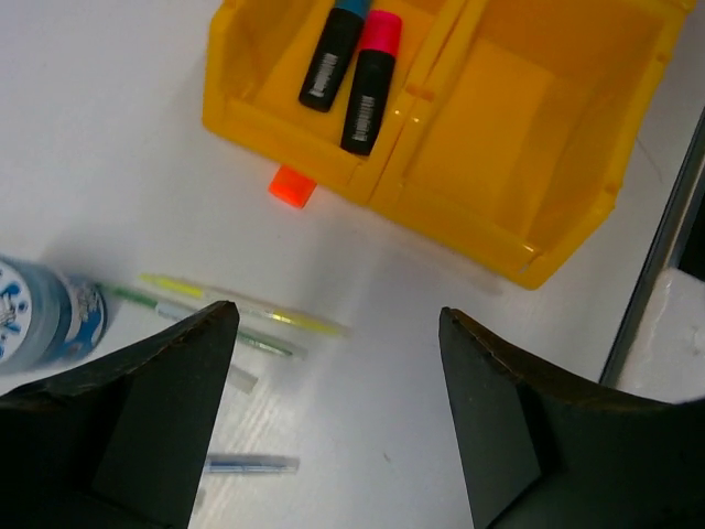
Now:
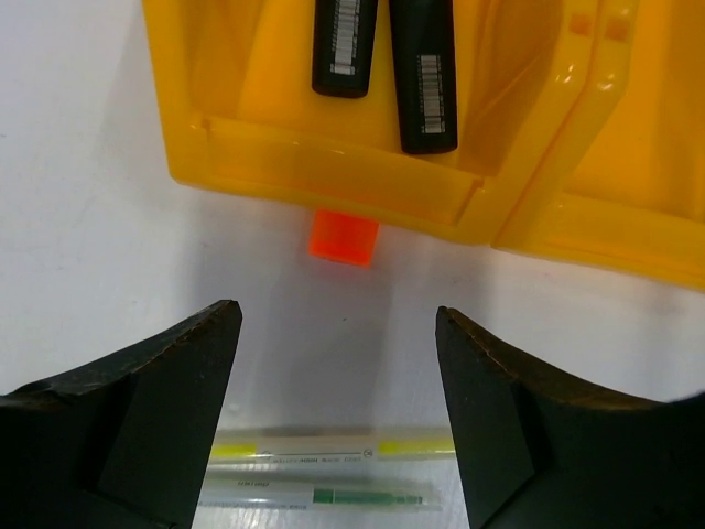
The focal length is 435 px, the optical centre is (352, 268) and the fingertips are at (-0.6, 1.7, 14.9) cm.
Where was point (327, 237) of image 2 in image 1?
[283, 184]
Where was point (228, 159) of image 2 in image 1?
[234, 121]
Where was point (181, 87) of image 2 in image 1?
[218, 78]
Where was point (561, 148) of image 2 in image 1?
[396, 150]
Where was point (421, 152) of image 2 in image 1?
[351, 150]
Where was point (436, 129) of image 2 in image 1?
[361, 138]
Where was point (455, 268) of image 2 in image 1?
[355, 223]
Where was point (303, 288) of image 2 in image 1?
[261, 211]
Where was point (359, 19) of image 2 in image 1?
[334, 68]
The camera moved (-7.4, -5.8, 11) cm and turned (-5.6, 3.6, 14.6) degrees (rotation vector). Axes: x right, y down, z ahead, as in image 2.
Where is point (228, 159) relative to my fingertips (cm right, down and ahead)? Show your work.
In image 1: (234, 121)
Lens distortion: small
With the camera's turn undone = (234, 121) rotated by (5.6, -3.6, -14.6) degrees = (158, 109)
Disparity in x = 158 - 228 = -70 px
Pixels from centre = 158 - 352 = -194 px
Depth = (focal length * move right - pixels from centre * move ahead) / disparity = (435 * (-7.4) - (-194) * 11) / (-70) = (-3219 - (-2134)) / (-70) = -1085 / (-70) = 15.5 cm
Right of the camera = (x - centre x) * depth / focal length = (228 - 352) * 15.5 / 435 = -4.4 cm
Down from the camera = (y - centre y) * depth / focal length = (159 - 268) * 15.5 / 435 = -3.9 cm
Offset = (right, down, depth) - fingertips = (-4.4, -3.9, 15.5) - (-0.6, 1.7, 14.9) = (-3.8, -5.6, 0.6) cm
Between the fingers? no
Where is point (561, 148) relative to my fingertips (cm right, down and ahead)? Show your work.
In image 1: (396, 150)
Lens distortion: small
With the camera's turn undone = (396, 150) rotated by (5.6, -3.6, -14.6) degrees = (332, 100)
Disparity in x = 332 - 561 = -229 px
Pixels from centre = 332 - 352 = -20 px
Depth = (focal length * move right - pixels from centre * move ahead) / disparity = (435 * (-7.4) - (-20) * 11) / (-229) = (-3219 - (-220)) / (-229) = -2999 / (-229) = 13.1 cm
Right of the camera = (x - centre x) * depth / focal length = (561 - 352) * 13.1 / 435 = 6.3 cm
Down from the camera = (y - centre y) * depth / focal length = (148 - 268) * 13.1 / 435 = -3.6 cm
Offset = (right, down, depth) - fingertips = (6.3, -3.6, 13.1) - (-0.6, 1.7, 14.9) = (6.9, -5.3, -1.8) cm
Between the fingers? no
